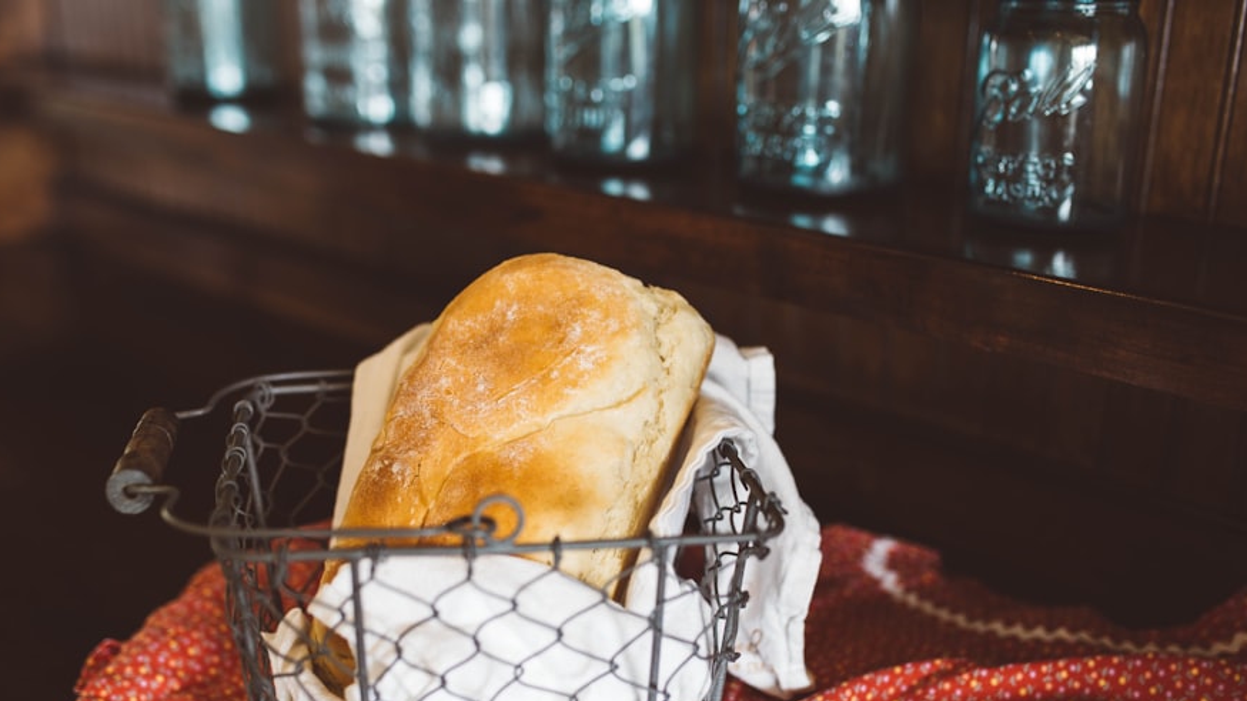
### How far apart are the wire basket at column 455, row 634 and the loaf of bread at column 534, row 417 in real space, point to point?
Roughly 11.5 cm

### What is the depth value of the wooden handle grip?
Roughly 83.3 cm

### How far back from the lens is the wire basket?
Roughly 82.5 cm

